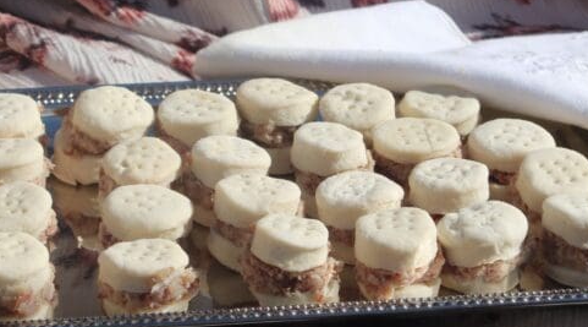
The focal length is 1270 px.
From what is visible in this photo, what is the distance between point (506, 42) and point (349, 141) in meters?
0.20

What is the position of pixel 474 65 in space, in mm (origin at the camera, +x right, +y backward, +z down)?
(136, -958, -73)

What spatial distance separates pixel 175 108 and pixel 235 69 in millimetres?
83

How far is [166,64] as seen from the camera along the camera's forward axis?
105cm

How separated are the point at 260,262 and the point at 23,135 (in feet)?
0.74

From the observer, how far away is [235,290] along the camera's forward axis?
81cm

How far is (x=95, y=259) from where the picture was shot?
84 centimetres

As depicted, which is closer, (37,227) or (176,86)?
(37,227)

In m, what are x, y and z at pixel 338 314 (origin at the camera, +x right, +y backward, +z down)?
(0.03, -0.73, 0.09)

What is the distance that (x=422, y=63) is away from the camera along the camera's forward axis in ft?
3.17

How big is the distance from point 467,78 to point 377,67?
0.23ft

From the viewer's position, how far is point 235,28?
107cm

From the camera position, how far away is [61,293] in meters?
0.80

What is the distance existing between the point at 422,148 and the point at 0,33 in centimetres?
37

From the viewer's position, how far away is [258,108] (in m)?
0.95

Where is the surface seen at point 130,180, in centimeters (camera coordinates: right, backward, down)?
(-11, -87, 1)

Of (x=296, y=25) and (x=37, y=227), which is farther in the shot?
(x=296, y=25)

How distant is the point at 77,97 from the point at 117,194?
15 cm

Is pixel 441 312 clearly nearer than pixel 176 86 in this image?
Yes

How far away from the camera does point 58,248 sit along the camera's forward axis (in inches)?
33.6

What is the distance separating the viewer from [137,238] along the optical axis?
815mm
